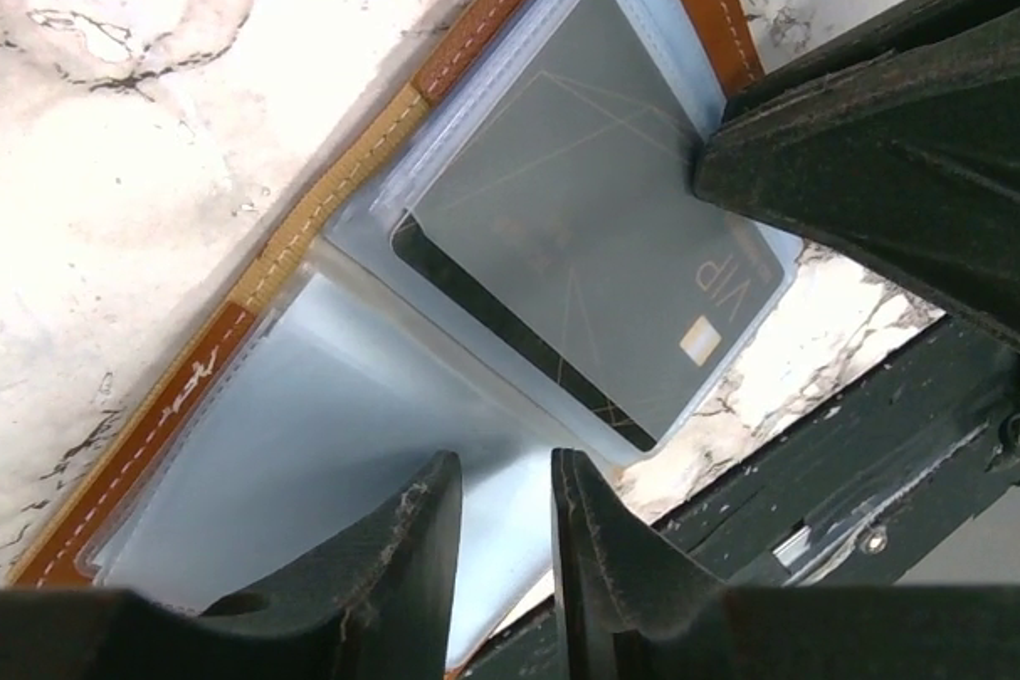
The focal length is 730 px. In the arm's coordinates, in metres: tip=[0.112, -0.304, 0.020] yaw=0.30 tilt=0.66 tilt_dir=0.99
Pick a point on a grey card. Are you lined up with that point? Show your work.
Grey card: pixel (563, 237)
Going straight down, the gripper lands at: (495, 452)
Error right in the image ≈ 0.013 m
Error up in the image ≈ 0.045 m
Image right, in the arm's axes = (cos(yaw), sin(yaw)) = (cos(0.30), sin(0.30)) = (0.955, 0.296)
Image up, in the arm's axes = (-sin(yaw), cos(yaw)) = (-0.296, 0.955)
Move = error right × image right + error up × image up = 0.013 × (0.955, 0.296) + 0.045 × (-0.296, 0.955) = (-0.001, 0.047) m
Goal = tip + move = (0.112, -0.304) + (-0.001, 0.047) = (0.111, -0.257) m
Length of the move = √((-0.001)² + 0.047²) = 0.047 m
Lined up (within 0.02 m)? 0.047 ≥ 0.02, so no
